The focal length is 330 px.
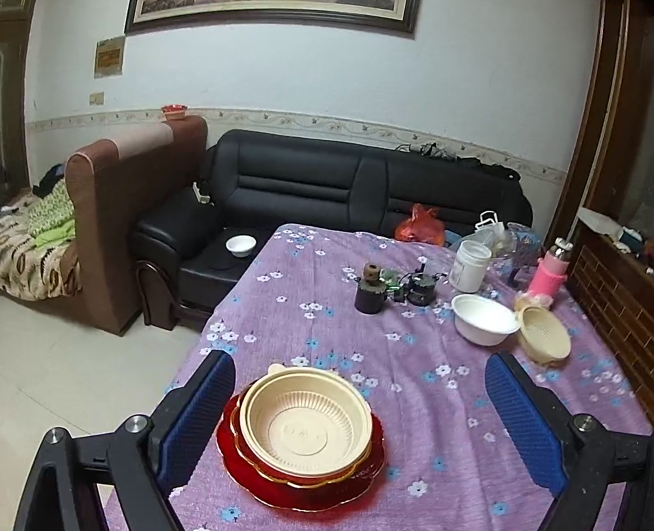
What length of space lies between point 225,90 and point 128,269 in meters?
1.174

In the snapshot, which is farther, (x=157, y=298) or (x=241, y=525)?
(x=157, y=298)

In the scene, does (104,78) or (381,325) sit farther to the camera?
(104,78)

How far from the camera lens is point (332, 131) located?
71.67 inches

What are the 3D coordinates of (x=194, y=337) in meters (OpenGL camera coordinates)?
(-0.667, -0.355, -1.543)

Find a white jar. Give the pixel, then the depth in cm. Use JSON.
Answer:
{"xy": [470, 266], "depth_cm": 72.7}

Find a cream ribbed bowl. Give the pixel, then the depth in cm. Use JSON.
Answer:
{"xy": [307, 428], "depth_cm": 36.9}

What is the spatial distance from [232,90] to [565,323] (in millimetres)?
2001

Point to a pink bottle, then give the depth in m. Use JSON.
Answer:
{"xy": [551, 275], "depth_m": 0.676}

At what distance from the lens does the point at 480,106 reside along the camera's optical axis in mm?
1632

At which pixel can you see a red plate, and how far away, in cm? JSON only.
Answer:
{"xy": [309, 503], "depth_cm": 28.5}

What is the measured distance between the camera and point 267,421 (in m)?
0.365

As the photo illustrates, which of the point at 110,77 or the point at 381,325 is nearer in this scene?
the point at 381,325

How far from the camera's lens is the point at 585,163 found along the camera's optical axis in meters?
1.405

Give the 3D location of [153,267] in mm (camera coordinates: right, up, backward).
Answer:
(-801, -10, -1381)

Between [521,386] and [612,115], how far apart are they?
6.067ft

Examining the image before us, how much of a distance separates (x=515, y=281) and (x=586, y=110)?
1.377 meters

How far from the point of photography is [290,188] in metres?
1.702

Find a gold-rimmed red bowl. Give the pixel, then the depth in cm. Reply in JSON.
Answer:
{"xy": [255, 463], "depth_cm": 29.8}

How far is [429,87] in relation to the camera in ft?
5.341

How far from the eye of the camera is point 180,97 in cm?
178.2

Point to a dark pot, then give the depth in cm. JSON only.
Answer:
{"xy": [369, 290], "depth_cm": 64.5}

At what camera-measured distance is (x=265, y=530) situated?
27.9 cm
